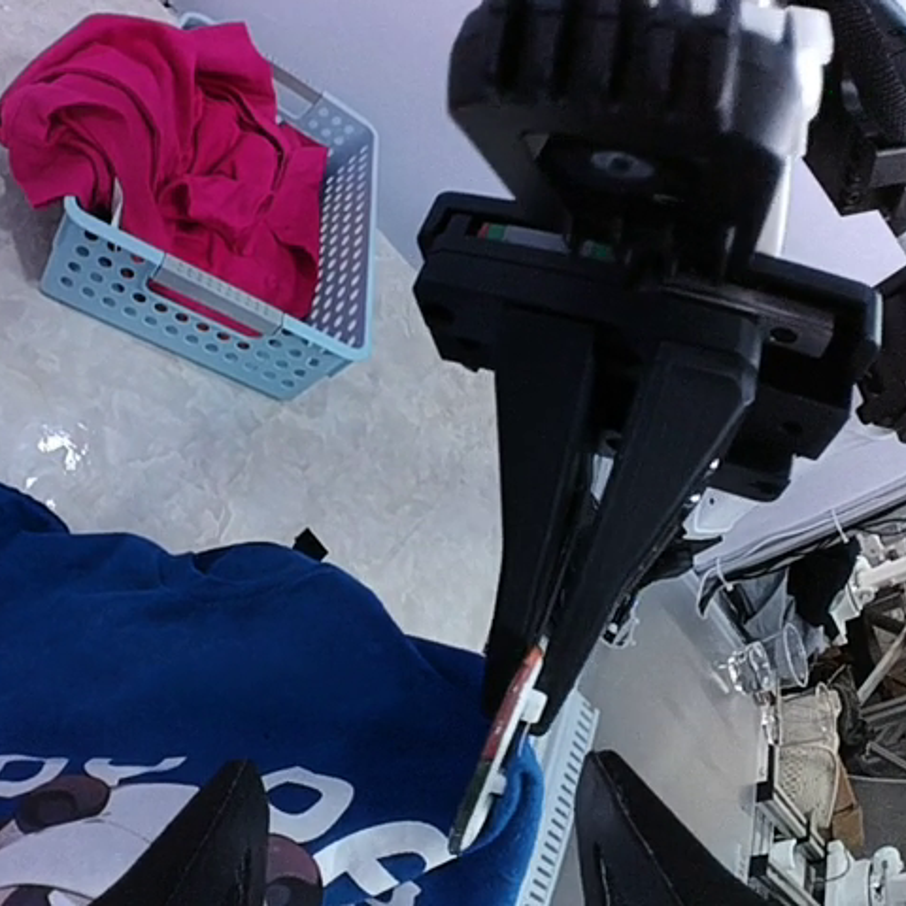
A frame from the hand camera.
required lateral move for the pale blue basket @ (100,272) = left
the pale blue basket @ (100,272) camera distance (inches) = 13
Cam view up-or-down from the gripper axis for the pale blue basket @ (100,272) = up
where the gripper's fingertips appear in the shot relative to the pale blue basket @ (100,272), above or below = below
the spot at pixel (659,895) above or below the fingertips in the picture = below
